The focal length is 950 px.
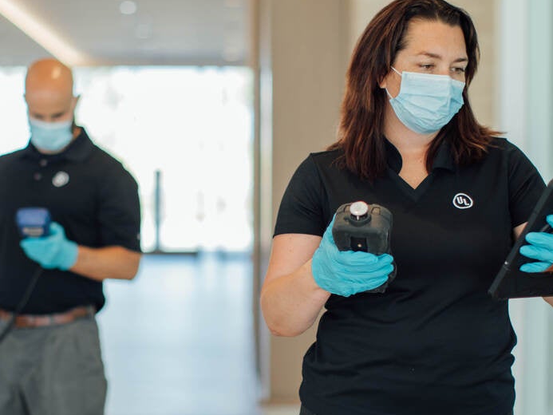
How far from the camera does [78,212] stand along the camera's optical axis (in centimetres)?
255

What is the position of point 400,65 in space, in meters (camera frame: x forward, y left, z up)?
(1.57, -0.20, 0.23)

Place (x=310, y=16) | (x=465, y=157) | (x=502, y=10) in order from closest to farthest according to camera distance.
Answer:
(x=465, y=157) < (x=502, y=10) < (x=310, y=16)

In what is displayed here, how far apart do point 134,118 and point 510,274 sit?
14.0 meters

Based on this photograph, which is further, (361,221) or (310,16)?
(310,16)

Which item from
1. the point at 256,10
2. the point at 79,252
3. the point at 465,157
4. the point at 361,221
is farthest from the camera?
the point at 256,10

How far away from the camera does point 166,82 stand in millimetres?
15145

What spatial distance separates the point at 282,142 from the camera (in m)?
4.59

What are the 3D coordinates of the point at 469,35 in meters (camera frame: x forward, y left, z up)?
(1.62, -0.32, 0.29)

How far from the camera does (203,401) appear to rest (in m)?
5.48

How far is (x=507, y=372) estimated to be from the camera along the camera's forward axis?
5.03ft

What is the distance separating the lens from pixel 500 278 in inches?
55.4

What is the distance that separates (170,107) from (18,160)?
12.7 m

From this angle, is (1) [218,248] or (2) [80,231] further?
(1) [218,248]

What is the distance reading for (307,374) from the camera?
1556 millimetres

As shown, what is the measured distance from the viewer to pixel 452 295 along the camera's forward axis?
57.8 inches

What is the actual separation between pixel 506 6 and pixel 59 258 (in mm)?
1730

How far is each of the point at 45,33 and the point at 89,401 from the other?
33.2 feet

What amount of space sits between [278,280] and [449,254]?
0.27 metres

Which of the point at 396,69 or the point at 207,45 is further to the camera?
the point at 207,45

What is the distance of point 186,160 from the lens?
49.4 ft

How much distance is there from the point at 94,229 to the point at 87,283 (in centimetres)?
16

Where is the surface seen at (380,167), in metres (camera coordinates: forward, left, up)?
(1.53, -0.17, 0.06)
